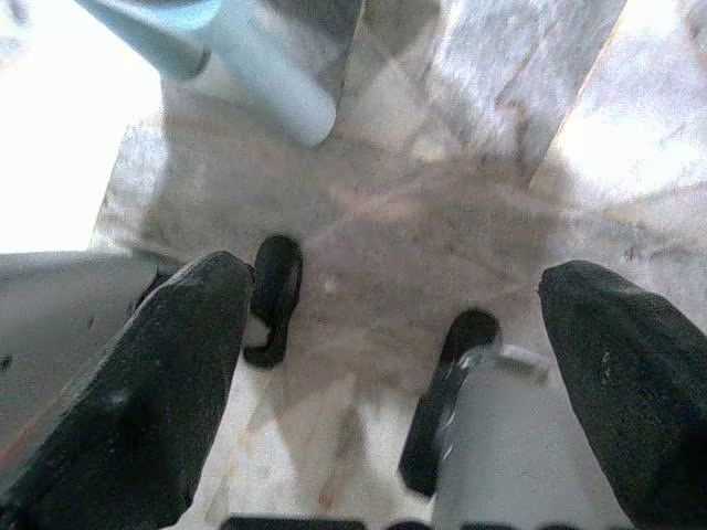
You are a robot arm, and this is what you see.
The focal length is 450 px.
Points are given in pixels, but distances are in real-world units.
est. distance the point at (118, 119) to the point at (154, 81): 0.081 m
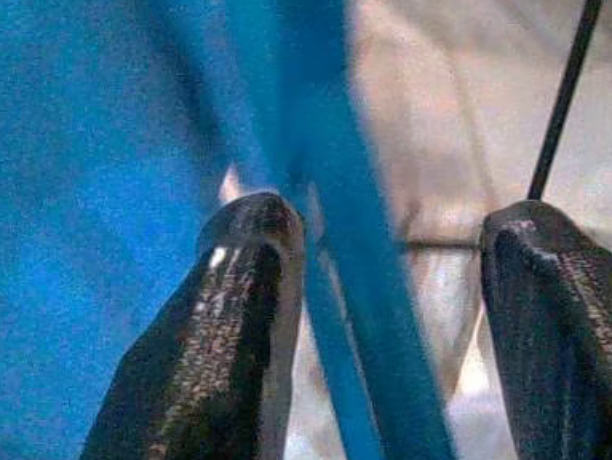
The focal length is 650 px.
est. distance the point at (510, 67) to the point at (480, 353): 0.462 m
